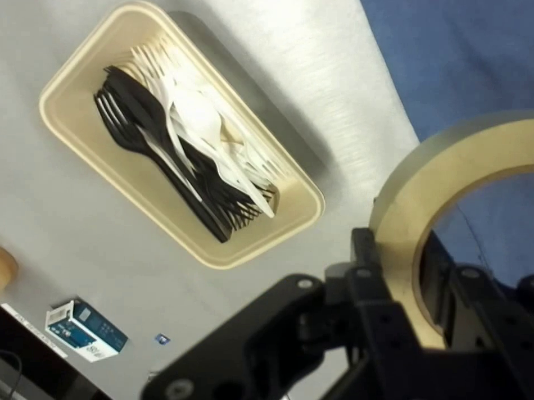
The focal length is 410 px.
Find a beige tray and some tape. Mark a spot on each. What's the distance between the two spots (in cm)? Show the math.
Beige tray: at (136, 21), depth ≈ 28.5 cm
Tape: at (508, 144), depth ≈ 14.4 cm
Gap across the image ≈ 21.7 cm
Depth gap = 28.5 − 14.4 = 14.1 cm
Total distance = √(gap across the image² + depth gap²) = √(21.7² + 14.1²) = 25.9 cm
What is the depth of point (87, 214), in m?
0.458
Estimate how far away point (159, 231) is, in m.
0.462
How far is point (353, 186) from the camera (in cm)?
39.4
